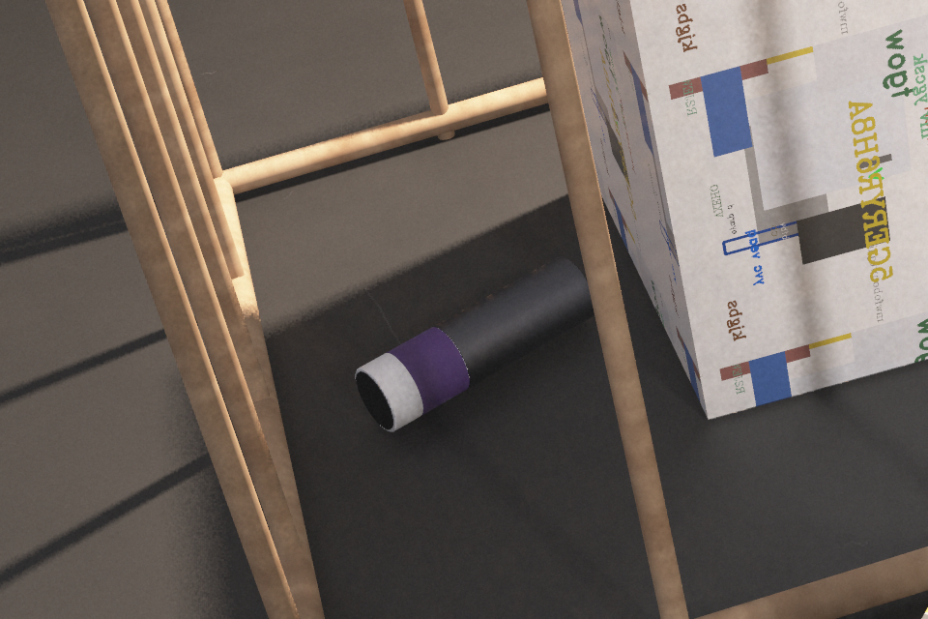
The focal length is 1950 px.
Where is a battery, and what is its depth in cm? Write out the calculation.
Location: (474, 343)
Edges: (458, 313), (493, 373)
Apparent span = sqrt((493 - 458)**2 + (373 - 313)**2) = 69 px
Physical span ~ 1.4 cm
Depth = focal length * physical span / apparent span = 1950 * 1.4 / 69 = 39.6 cm
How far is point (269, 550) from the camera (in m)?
0.284
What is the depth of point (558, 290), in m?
0.392
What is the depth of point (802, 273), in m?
0.351
